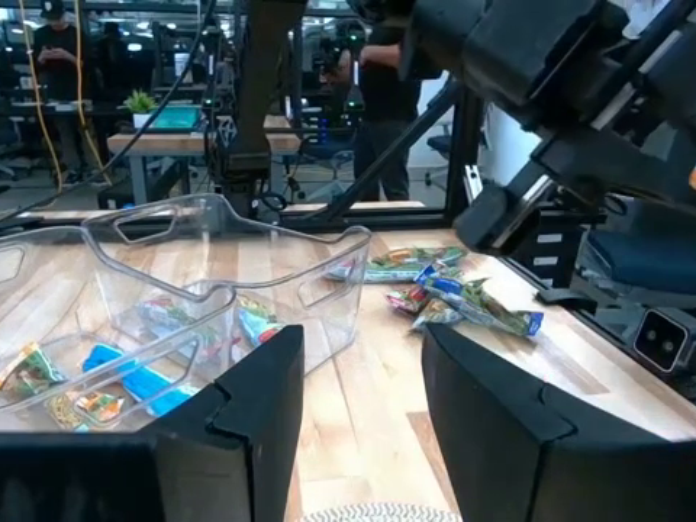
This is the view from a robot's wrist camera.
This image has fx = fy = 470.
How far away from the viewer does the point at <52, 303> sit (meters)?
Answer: Around 0.511 m.
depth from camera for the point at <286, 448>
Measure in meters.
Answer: Around 0.083 m.
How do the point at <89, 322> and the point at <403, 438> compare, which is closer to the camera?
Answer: The point at <403, 438>.
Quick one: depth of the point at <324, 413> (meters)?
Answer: Around 0.359 m.
